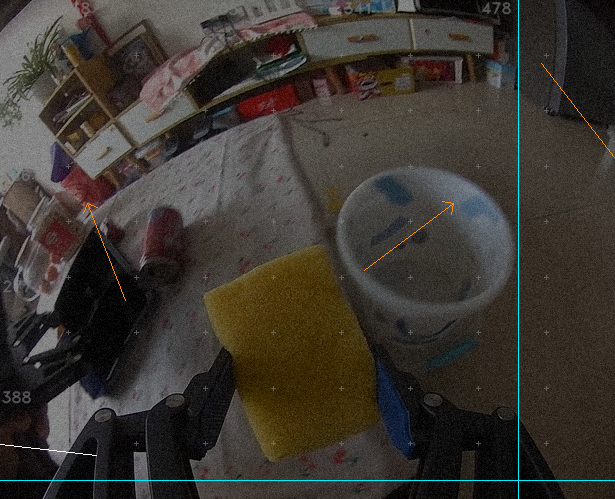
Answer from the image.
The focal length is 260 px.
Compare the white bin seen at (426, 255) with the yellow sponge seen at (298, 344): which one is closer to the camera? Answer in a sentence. Between the white bin seen at (426, 255) and the yellow sponge seen at (298, 344), the one that comes first in depth is the yellow sponge.
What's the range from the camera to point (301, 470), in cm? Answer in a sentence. The distance between the lens and point (301, 470) is 14 centimeters.
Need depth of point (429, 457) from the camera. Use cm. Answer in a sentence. The scene depth at point (429, 457) is 4 centimeters.
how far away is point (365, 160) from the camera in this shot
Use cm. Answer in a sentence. By my estimate, point (365, 160) is 79 centimeters from the camera.
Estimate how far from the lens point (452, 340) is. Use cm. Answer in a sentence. Point (452, 340) appears at a camera distance of 33 centimeters.
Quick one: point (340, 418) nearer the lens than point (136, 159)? yep
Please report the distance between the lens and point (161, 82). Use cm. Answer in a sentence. Seen from the camera, point (161, 82) lies at a depth of 87 centimeters.
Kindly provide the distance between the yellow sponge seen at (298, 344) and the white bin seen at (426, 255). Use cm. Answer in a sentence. Between the yellow sponge seen at (298, 344) and the white bin seen at (426, 255), the distance is 35 centimeters.
